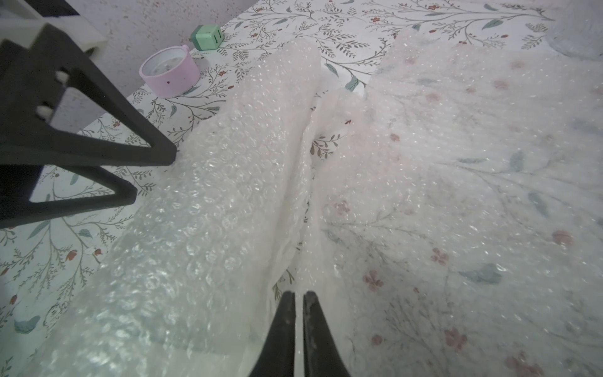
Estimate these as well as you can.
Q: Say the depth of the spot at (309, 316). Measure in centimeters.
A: 7.7 cm.
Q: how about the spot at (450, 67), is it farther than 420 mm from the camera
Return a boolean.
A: False
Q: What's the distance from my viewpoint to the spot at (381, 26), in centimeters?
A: 34.8 cm.
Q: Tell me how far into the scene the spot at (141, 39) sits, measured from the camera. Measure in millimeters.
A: 410 mm.
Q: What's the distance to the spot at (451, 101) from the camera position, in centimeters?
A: 24.2 cm.
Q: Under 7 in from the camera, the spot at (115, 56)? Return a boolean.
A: False
